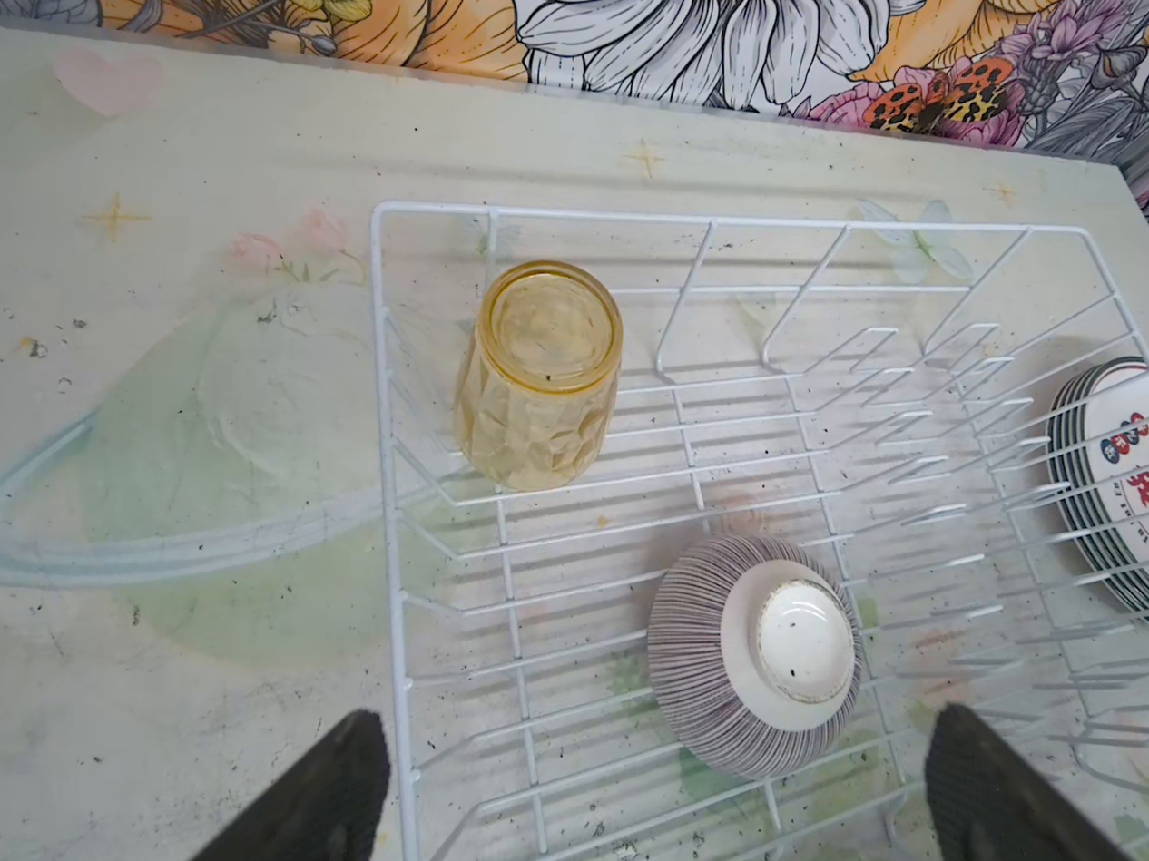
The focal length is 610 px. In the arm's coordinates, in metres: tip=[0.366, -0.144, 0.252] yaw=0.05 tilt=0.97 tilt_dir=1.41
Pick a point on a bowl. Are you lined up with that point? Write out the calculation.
Bowl: pixel (752, 632)
Where the gripper would land if lowered vertically: (510, 740)
Gap right in the picture ≈ 0.095 m
Gap up in the picture ≈ 0.039 m
Picture right, in the arm's axes = (cos(yaw), sin(yaw)) = (cos(0.05), sin(0.05)) = (0.999, 0.050)
Picture up, in the arm's axes = (-sin(yaw), cos(yaw)) = (-0.050, 0.999)
Move = gap right · picture right + gap up · picture up = 0.095 · (0.999, 0.050) + 0.039 · (-0.050, 0.999) = (0.093, 0.044) m
Goal = tip + move = (0.366, -0.144) + (0.093, 0.044) = (0.459, -0.100) m
Distance to move = √(0.093² + 0.044²) = 0.103 m
Lined up (within 0.02 m)? 0.103 ≥ 0.02, so no
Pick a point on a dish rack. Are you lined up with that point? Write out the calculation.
Dish rack: pixel (838, 398)
Where the gripper would land if lowered vertically: (510, 740)
Gap right in the picture ≈ 0.208 m
Gap up in the picture ≈ 0.200 m
Picture right, in the arm's axes = (cos(yaw), sin(yaw)) = (cos(0.05), sin(0.05)) = (0.999, 0.050)
Picture up, in the arm's axes = (-sin(yaw), cos(yaw)) = (-0.050, 0.999)
Move = gap right · picture right + gap up · picture up = 0.208 · (0.999, 0.050) + 0.200 · (-0.050, 0.999) = (0.198, 0.210) m
Goal = tip + move = (0.366, -0.144) + (0.198, 0.210) = (0.564, 0.066) m
Distance to move = √(0.198² + 0.210²) = 0.289 m
Lined up (within 0.02 m)? 0.289 ≥ 0.02, so no
